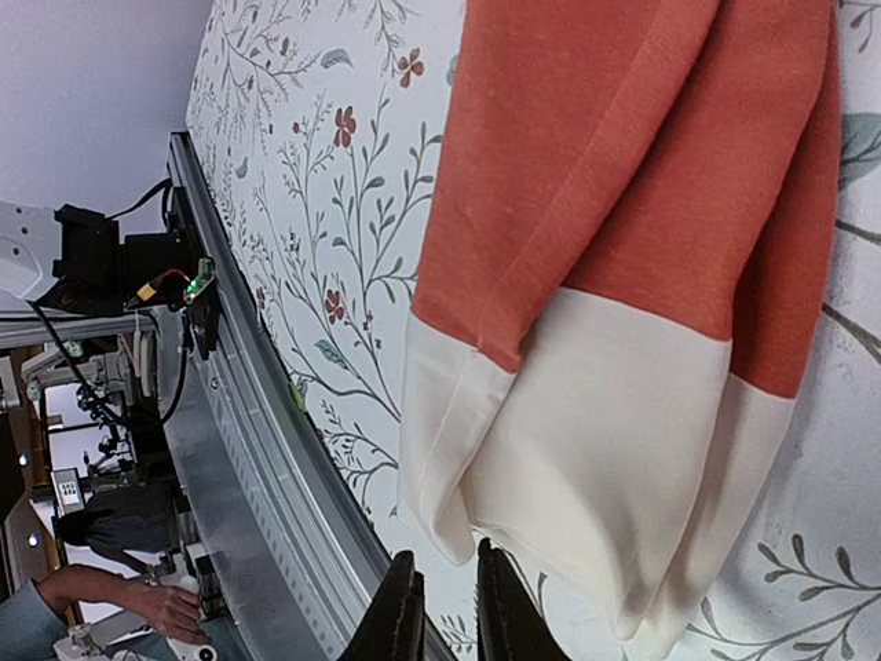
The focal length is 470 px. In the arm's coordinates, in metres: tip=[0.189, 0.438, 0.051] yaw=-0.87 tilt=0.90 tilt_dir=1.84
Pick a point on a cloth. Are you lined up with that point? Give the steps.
Cloth: pixel (625, 262)
Going straight down, the gripper lands at: (547, 512)
Gap right in the image: about 0.022 m
Gap up in the image: about 0.065 m
Image right, in the arm's axes = (cos(yaw), sin(yaw)) = (cos(-0.87), sin(-0.87)) = (0.645, -0.764)
Image up, in the arm's axes = (-sin(yaw), cos(yaw)) = (0.764, 0.645)
Move = gap right * image right + gap up * image up = 0.022 * (0.645, -0.764) + 0.065 * (0.764, 0.645) = (0.064, 0.025) m
New position = tip + move = (0.189, 0.438) + (0.064, 0.025) = (0.253, 0.463) m
Distance to move = sqrt(0.064^2 + 0.025^2) = 0.069 m
Lined up (within 0.02 m)? 0.069 >= 0.02, so no
